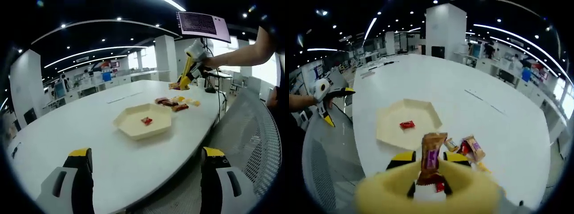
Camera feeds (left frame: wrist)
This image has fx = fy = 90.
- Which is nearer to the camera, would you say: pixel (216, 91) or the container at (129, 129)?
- the container at (129, 129)
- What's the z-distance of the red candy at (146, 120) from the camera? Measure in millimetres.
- about 340mm
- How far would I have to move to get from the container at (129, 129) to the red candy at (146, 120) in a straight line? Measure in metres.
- about 0.07m
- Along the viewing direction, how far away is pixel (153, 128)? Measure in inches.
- about 12in
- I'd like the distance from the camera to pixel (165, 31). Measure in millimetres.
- about 3135mm
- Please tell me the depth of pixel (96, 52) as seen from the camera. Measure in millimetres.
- about 4477mm
